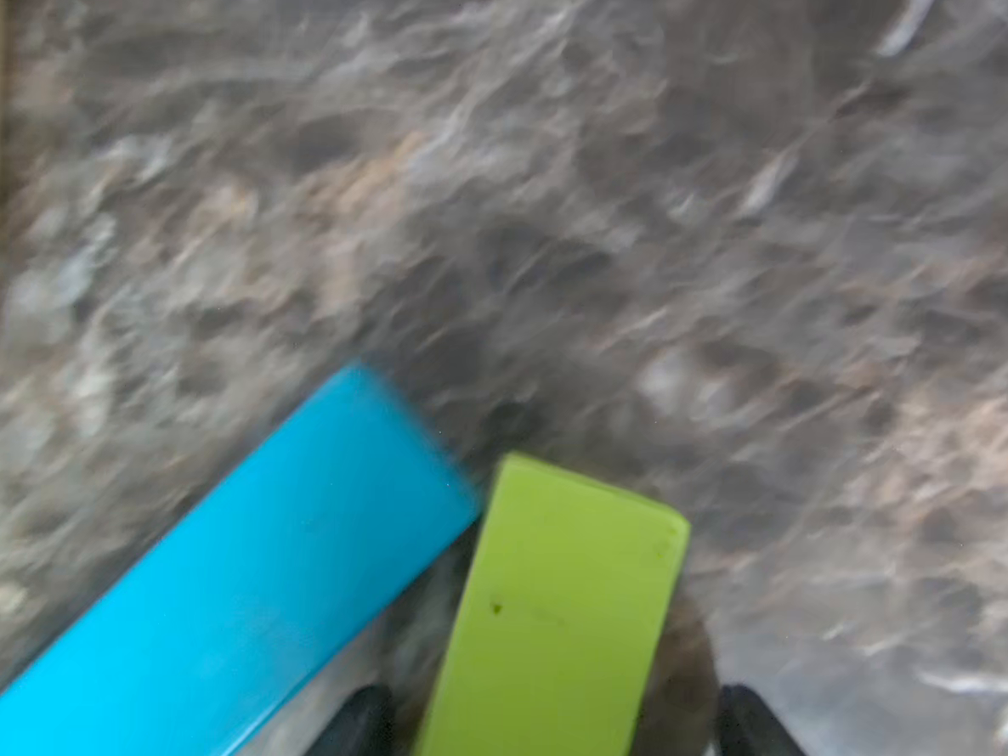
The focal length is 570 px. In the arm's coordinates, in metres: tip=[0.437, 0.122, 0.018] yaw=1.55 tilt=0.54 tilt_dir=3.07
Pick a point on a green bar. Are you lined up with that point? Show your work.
Green bar: at (552, 637)
Where the gripper would land: (552, 710)
Gap right in the image ≈ 0.000 m
Gap up in the image ≈ 0.015 m
Image right, in the arm's axes = (cos(yaw), sin(yaw)) = (cos(1.55), sin(1.55)) = (0.021, 1.000)
Image up, in the arm's axes = (-sin(yaw), cos(yaw)) = (-1.000, 0.021)
Move = gap right · image right + gap up · image up = 0.000 · (0.021, 1.000) + 0.015 · (-1.000, 0.021) = (-0.015, 0.000) m
Goal = tip + move = (0.437, 0.122) + (-0.015, 0.000) = (0.422, 0.122) m
Length of the move = √((-0.015)² + 0.000²) = 0.015 m
Lined up (within 0.02 m)? 0.015 < 0.02, so yes
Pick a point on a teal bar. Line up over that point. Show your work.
Teal bar: at (201, 637)
Where the gripper would land: (552, 710)
Gap right in the image ≈ -0.052 m
Gap up in the image ≈ 0.014 m
Image right, in the arm's axes = (cos(yaw), sin(yaw)) = (cos(1.55), sin(1.55)) = (0.021, 1.000)
Image up, in the arm's axes = (-sin(yaw), cos(yaw)) = (-1.000, 0.021)
Move = gap right · image right + gap up · image up = -0.052 · (0.021, 1.000) + 0.014 · (-1.000, 0.021) = (-0.015, -0.052) m
Goal = tip + move = (0.437, 0.122) + (-0.015, -0.052) = (0.422, 0.070) m
Length of the move = √((-0.015)² + (-0.052)²) = 0.054 m
Lined up already (within 0.02 m)? 0.054 ≥ 0.02, so no
